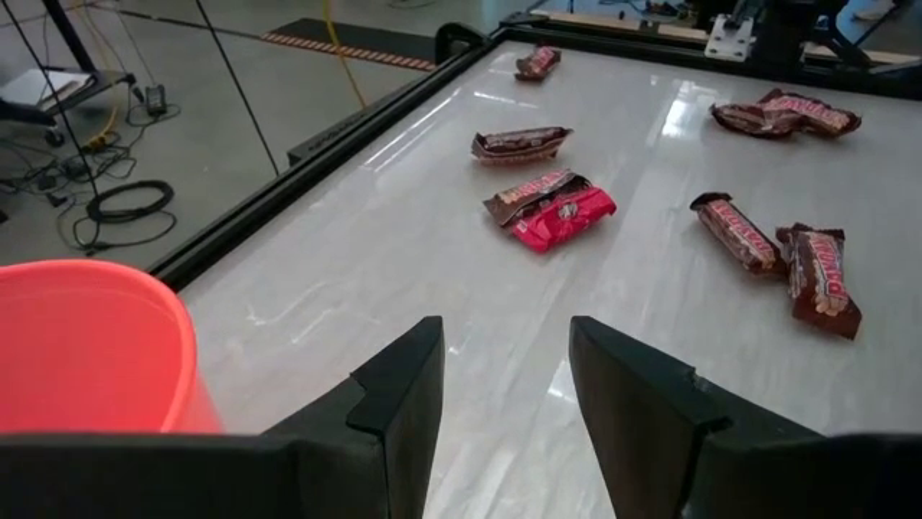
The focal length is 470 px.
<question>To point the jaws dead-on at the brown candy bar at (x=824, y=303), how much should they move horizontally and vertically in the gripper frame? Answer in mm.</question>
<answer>Move 216 millimeters right and 67 millimeters down.</answer>
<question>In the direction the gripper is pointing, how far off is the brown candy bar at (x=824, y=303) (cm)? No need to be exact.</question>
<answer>Approximately 17 centimeters.</answer>
